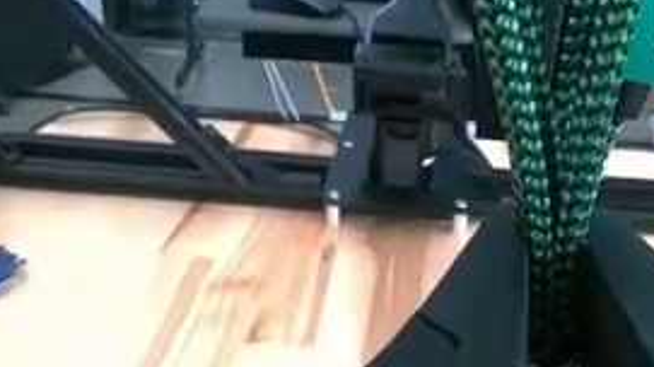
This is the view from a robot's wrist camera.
The camera sees the point at (167,196) at a depth of 702 mm.
The camera sees the point at (165,32) at a depth of 3808 mm.
The distance between the camera and the point at (61,153) comes out to 742 mm.
Along the optical axis, the point at (42,80) is offset behind the point at (539,254) by 2907 mm.
Comparing how far the point at (382,83) and the point at (558,346) are from the camera, the farther is the point at (382,83).
Taking depth into account, the point at (558,346) and the point at (165,32) are 3868 mm apart.
